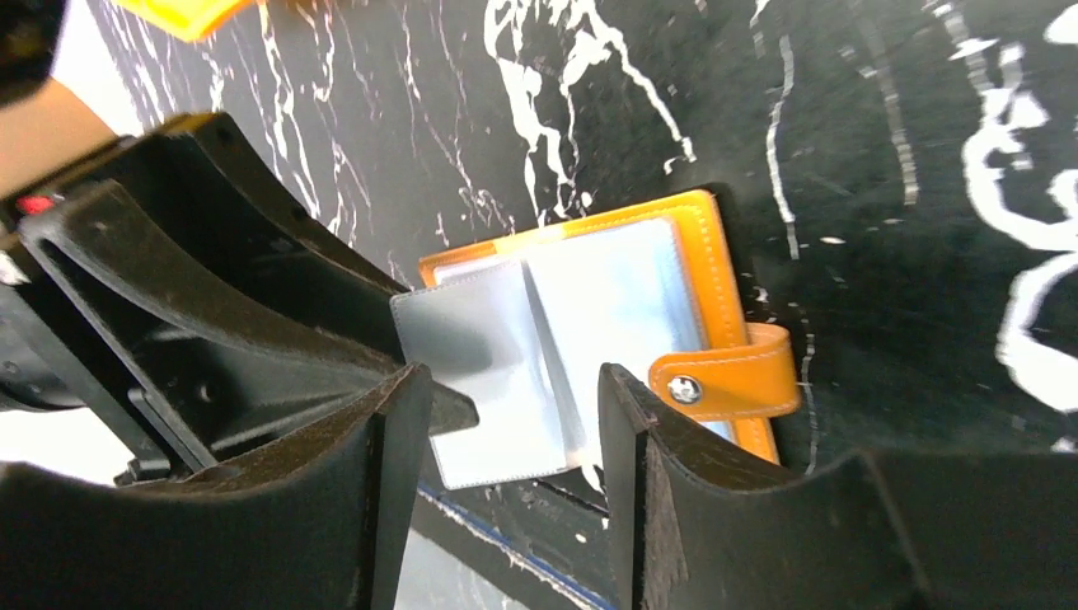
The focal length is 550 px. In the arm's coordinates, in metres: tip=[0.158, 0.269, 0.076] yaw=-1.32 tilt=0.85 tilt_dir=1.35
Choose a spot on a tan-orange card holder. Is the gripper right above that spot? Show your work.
Tan-orange card holder: at (727, 381)
Going straight down, the gripper lands at: (622, 310)
Gap right in the picture: about 0.043 m
Gap up in the picture: about -0.003 m
Picture right, in the arm's axes = (cos(yaw), sin(yaw)) = (cos(-1.32), sin(-1.32)) = (0.248, -0.969)
Picture up, in the arm's axes = (-sin(yaw), cos(yaw)) = (0.969, 0.248)
Move = gap right * picture right + gap up * picture up = 0.043 * (0.248, -0.969) + (-0.003) * (0.969, 0.248) = (0.008, -0.042) m
Goal = tip + move = (0.158, 0.269) + (0.008, -0.042) = (0.166, 0.227) m
Length of the move = sqrt(0.008^2 + (-0.042)^2) = 0.043 m
Lined up (within 0.02 m)? 0.043 >= 0.02, so no
